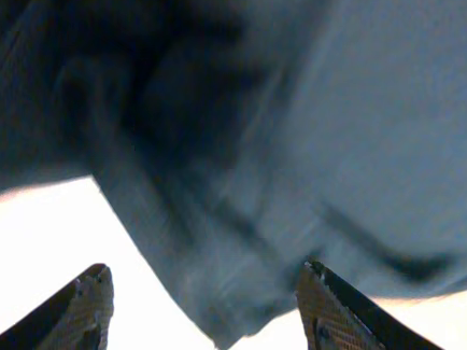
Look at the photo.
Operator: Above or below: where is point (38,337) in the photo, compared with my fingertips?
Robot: below
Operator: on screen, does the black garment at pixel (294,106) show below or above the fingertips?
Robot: above
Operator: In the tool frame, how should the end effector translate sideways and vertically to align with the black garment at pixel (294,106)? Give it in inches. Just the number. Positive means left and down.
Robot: [-1.6, -0.8]
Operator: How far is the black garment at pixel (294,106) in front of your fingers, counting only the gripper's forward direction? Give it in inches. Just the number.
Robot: 3.4
